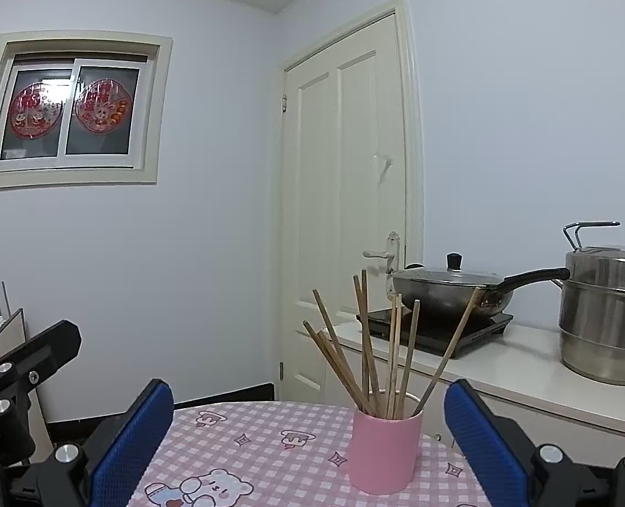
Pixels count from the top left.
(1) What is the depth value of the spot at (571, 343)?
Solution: 49.6cm
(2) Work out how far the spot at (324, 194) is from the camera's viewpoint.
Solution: 156.5cm
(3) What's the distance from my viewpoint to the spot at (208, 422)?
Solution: 47.6cm
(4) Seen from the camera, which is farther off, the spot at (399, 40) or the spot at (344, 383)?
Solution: the spot at (399, 40)
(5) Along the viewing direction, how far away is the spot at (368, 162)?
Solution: 134.4cm
